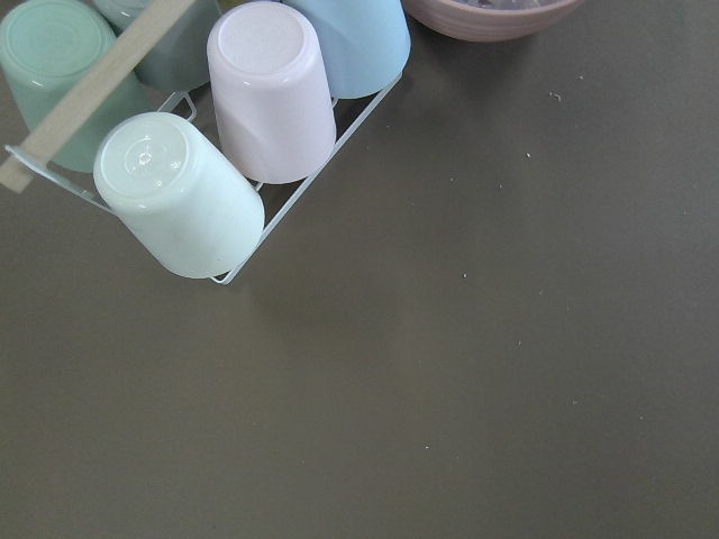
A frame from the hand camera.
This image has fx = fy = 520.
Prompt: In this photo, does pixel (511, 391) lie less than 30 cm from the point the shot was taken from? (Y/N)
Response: N.

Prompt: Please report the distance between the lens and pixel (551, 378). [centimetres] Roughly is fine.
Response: It's about 40 cm away.

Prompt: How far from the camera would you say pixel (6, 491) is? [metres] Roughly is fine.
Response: Close to 0.39 m.

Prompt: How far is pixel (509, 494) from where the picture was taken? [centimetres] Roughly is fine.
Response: Pixel (509, 494) sits about 39 cm away.

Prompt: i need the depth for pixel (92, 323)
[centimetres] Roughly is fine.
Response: Somewhere near 41 cm.

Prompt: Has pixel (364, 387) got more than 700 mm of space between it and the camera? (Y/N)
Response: N.

